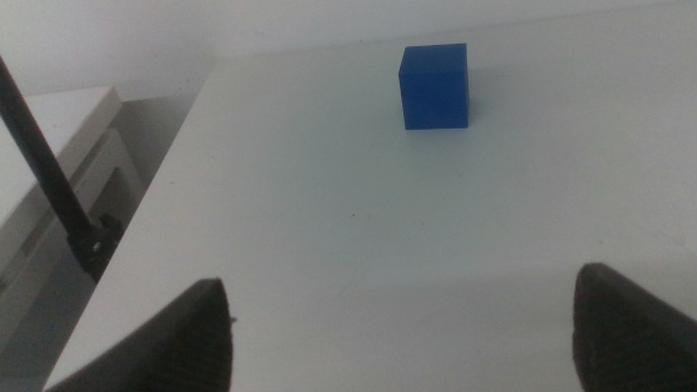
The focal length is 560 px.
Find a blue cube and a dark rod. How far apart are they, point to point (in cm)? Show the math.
Blue cube: at (435, 85), depth: about 40.9 cm
Dark rod: at (40, 161), depth: about 41.2 cm
Gap across the image: about 29.1 cm
Depth gap = 41.2 - 40.9 = 0.3 cm
Straight-line distance = sqrt(gap across the image^2 + depth gap^2) = sqrt(29.1^2 + 0.3^2) = 29.1 cm
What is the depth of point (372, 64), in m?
0.56
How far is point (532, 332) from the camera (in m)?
0.27
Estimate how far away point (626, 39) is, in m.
0.53
